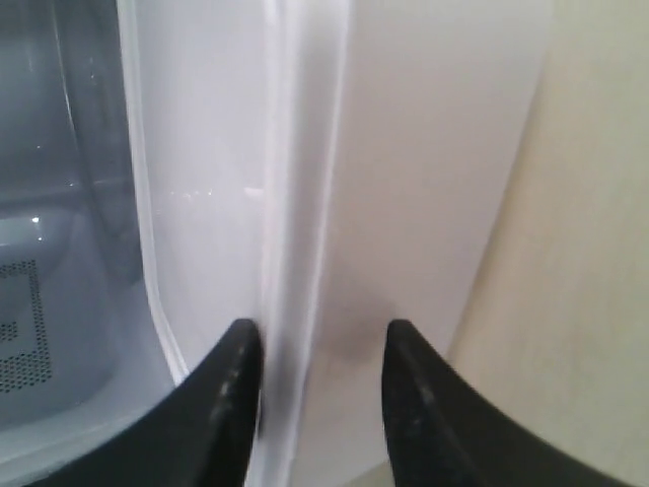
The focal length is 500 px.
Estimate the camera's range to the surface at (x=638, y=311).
Estimated at 10.9 cm.

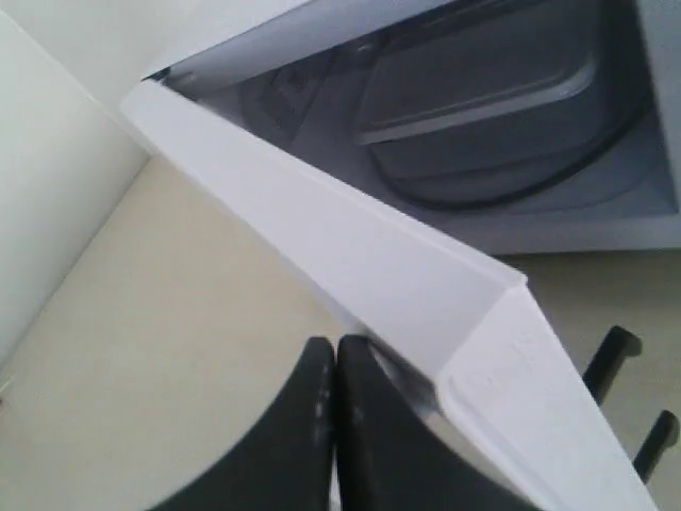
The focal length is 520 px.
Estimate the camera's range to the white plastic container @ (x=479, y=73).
Estimated at 42.1 cm.

